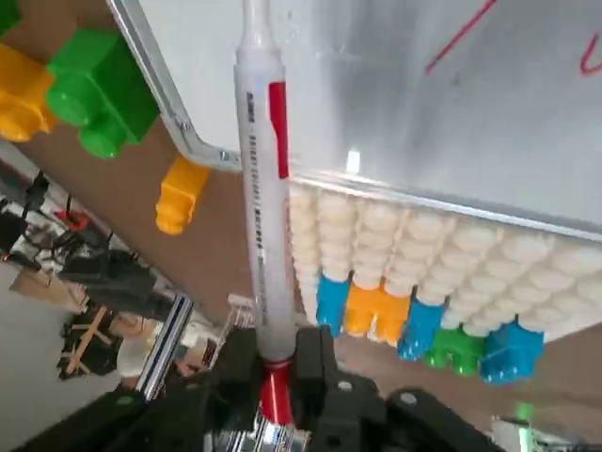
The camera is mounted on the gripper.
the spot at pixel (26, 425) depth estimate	3063mm.
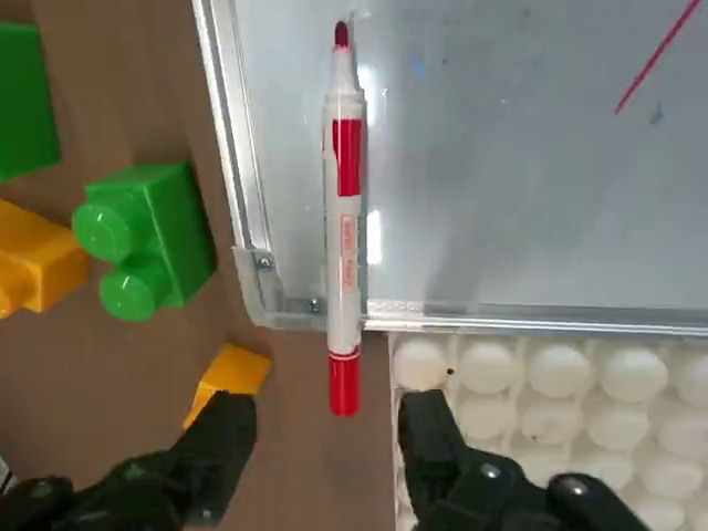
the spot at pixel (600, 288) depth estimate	180mm.
